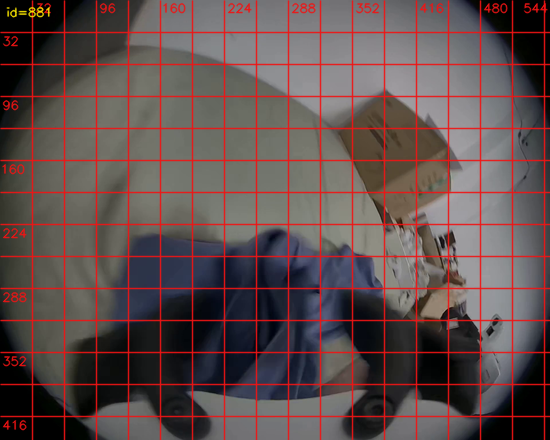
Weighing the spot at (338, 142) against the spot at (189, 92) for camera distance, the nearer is the spot at (189, 92).
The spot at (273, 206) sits 291 millimetres from the camera.
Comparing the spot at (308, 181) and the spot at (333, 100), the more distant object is the spot at (333, 100).
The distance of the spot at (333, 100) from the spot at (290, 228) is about 990 millimetres.
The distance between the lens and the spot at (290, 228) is 294 millimetres.
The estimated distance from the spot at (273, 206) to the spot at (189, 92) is 369 millimetres.
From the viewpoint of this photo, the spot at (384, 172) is 661 millimetres away.
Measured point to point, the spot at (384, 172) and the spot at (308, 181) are 531 millimetres apart.
